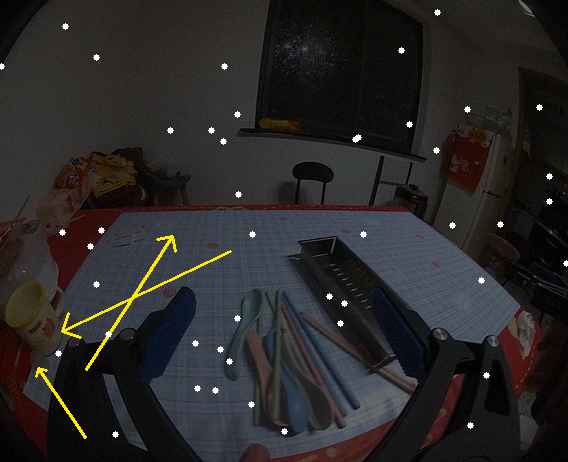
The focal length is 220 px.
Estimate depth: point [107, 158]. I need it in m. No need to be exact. Close to 0.7 meters.
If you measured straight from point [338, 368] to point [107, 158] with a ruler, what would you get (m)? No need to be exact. approx 1.1 meters
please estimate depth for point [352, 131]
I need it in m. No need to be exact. That's 1.5 meters.
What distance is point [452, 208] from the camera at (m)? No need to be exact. I'd estimate 1.5 meters.
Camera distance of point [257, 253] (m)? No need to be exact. The camera is 0.5 meters from point [257, 253].
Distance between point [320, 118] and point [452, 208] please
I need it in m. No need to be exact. 1.4 meters or so.
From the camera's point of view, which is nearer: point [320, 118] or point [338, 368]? Point [338, 368] is nearer.
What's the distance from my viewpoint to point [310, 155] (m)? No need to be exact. I'd estimate 1.4 meters.
